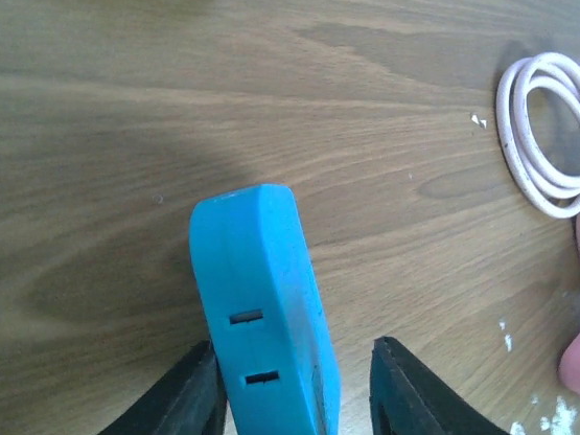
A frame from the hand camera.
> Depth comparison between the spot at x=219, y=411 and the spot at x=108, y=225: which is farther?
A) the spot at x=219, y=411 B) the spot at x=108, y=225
B
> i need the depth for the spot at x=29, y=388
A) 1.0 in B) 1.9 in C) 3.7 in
C
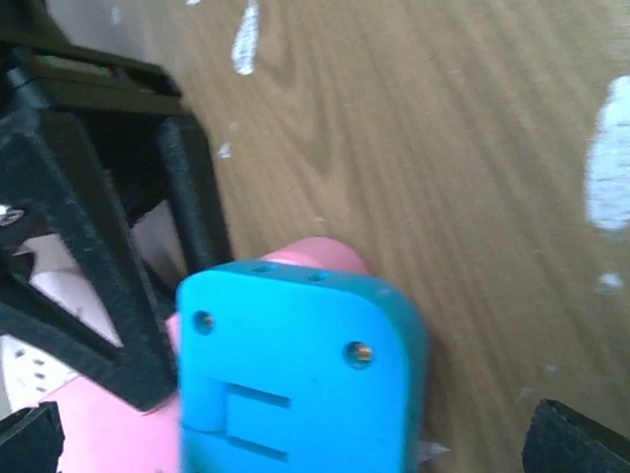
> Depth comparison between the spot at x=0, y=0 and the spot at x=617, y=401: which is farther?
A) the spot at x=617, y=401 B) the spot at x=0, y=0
B
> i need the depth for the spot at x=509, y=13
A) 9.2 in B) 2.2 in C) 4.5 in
C
